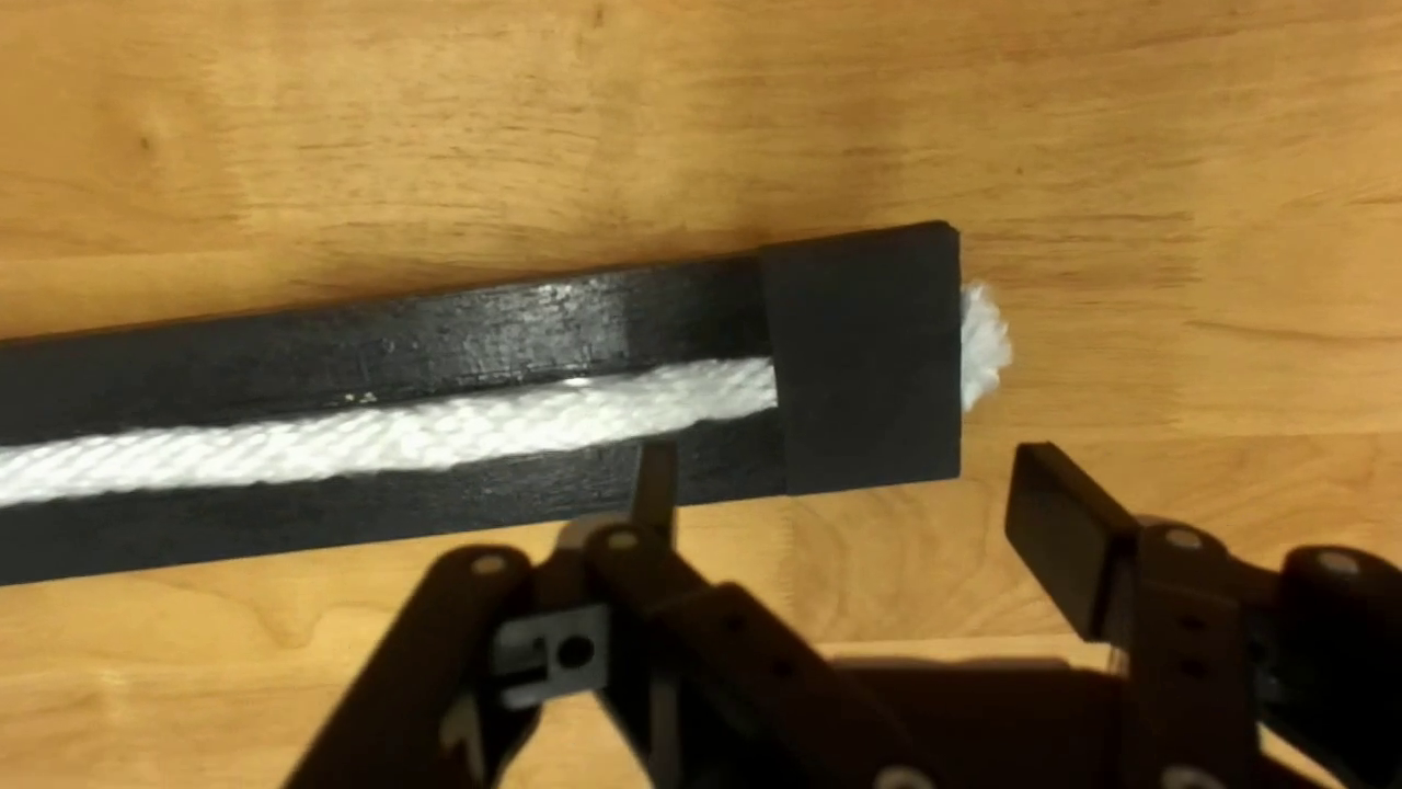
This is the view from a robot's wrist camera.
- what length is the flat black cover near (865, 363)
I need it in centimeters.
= 6.9
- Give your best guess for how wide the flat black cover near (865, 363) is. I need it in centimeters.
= 4.8
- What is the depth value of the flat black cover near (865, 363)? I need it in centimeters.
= 21.2
